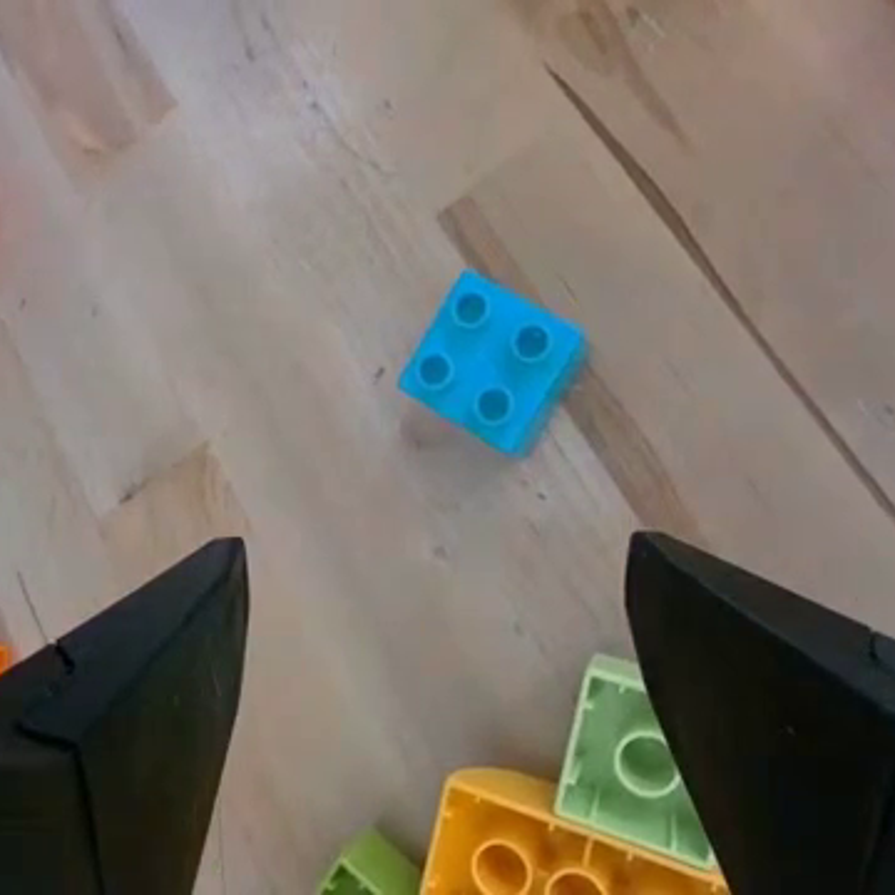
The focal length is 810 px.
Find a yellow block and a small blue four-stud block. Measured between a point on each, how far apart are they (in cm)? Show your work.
Yellow block: pixel (543, 834), depth ≈ 17.3 cm
Small blue four-stud block: pixel (491, 366), depth ≈ 18.3 cm
Offset in the image plane ≈ 10.2 cm
Depth offset = 18.3 − 17.3 = 1.0 cm
Distance = √(offset in the image plane² + depth offset²) = √(10.2² + 1.0²) = 10.2 cm
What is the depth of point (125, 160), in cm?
24.9
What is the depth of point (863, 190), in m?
0.177
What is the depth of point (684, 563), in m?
0.093
